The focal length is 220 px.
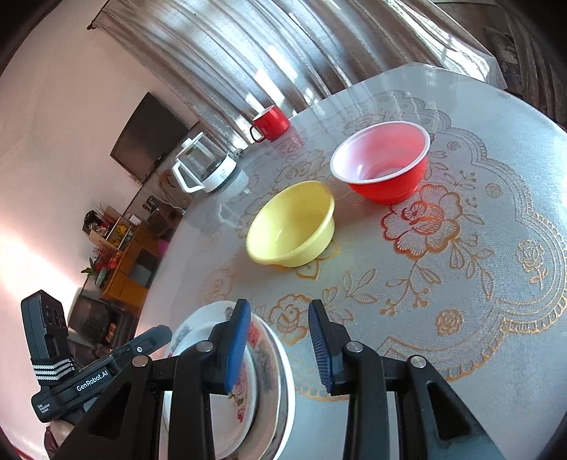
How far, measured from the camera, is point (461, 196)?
0.500ft

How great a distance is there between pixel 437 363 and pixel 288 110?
179.1cm

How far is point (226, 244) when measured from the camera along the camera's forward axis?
385 millimetres

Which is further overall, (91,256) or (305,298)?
(91,256)

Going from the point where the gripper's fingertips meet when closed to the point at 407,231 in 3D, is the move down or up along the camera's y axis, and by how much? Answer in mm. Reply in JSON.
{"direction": "up", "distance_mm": 52}

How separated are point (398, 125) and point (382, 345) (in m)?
0.23

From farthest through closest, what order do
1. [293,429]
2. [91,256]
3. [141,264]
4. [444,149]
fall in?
1. [141,264]
2. [91,256]
3. [444,149]
4. [293,429]

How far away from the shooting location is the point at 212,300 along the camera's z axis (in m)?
0.31

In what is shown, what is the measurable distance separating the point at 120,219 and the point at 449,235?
3.52 metres

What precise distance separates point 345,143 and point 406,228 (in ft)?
0.41

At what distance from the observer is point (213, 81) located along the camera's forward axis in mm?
1305

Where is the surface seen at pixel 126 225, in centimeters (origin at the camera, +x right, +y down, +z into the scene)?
(-225.3, -33.0, 266.3)

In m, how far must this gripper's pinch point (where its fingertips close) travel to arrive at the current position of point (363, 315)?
0.08

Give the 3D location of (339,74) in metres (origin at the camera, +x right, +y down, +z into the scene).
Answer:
(0.452, -1.267, 1.168)

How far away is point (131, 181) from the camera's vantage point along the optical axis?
213.0 centimetres

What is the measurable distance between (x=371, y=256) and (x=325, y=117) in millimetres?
428

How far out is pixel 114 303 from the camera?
2.05 meters

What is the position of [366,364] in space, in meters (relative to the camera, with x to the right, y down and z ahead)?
(0.032, 0.042, 0.065)

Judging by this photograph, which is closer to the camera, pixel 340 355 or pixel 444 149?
pixel 340 355

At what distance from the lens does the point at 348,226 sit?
0.23 meters

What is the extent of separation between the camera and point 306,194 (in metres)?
0.26

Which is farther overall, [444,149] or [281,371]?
[444,149]

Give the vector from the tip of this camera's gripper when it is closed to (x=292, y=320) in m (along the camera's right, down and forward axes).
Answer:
(0.013, 0.035, 0.076)

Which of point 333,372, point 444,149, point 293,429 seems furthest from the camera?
point 444,149

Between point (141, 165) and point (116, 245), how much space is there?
4.244 ft

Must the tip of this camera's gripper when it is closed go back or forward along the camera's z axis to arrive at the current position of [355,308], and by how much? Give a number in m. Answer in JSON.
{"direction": "forward", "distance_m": 0.043}

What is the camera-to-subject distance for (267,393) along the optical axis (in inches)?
5.16
